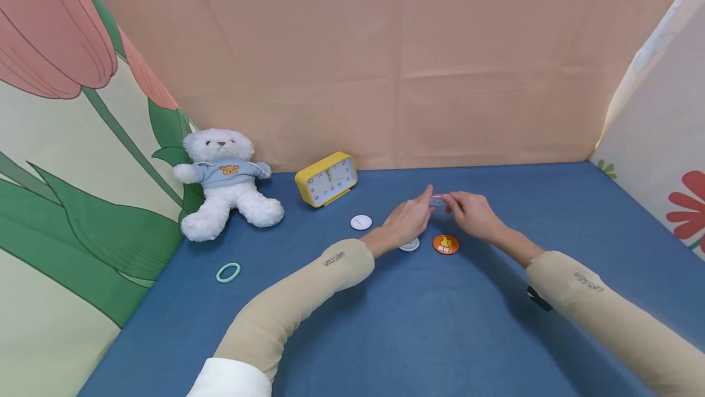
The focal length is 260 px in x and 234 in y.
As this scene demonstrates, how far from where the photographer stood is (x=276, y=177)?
75.1cm

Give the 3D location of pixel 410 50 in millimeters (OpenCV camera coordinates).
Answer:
(100, -310, 495)

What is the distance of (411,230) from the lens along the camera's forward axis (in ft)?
1.510

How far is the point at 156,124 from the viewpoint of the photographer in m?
0.552

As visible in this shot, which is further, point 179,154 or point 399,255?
point 179,154

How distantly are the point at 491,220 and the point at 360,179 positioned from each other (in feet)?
1.187

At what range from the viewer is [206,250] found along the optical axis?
1.846ft

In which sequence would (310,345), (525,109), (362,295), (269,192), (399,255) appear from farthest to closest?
1. (269,192)
2. (525,109)
3. (399,255)
4. (362,295)
5. (310,345)

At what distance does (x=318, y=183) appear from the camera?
61.0 cm

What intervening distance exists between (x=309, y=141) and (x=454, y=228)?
0.420 meters

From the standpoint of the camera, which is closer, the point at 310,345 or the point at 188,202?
the point at 310,345

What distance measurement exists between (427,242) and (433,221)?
59mm

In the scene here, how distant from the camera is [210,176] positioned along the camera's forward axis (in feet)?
1.993

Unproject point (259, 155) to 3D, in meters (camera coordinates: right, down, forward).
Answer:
(-0.268, -0.131, 0.713)

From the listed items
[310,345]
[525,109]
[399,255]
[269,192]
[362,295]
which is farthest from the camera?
[269,192]

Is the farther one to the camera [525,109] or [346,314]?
[525,109]

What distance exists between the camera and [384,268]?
498mm

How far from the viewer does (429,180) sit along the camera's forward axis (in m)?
0.719

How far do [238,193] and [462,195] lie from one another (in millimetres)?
496

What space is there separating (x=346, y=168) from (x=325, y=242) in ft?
0.714

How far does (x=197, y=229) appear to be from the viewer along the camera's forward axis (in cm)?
51.5

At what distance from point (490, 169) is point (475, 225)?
373mm

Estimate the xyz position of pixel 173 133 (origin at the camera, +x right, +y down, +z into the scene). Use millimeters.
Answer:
(-425, -165, 606)
